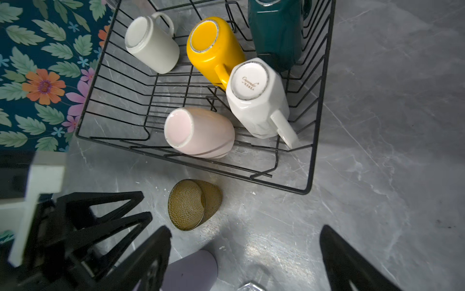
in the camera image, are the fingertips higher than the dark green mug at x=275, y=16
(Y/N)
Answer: N
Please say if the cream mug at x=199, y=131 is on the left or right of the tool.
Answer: left
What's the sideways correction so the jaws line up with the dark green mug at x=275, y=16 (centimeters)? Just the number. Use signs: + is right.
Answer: 4.2
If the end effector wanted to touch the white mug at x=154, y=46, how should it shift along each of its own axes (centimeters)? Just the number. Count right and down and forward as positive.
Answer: -18.5, -10.1, 32.7
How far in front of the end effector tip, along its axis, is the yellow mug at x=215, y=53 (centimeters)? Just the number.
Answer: 20.3
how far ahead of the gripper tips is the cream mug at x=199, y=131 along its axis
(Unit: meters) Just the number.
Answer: 0.147
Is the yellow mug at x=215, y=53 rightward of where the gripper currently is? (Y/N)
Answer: N
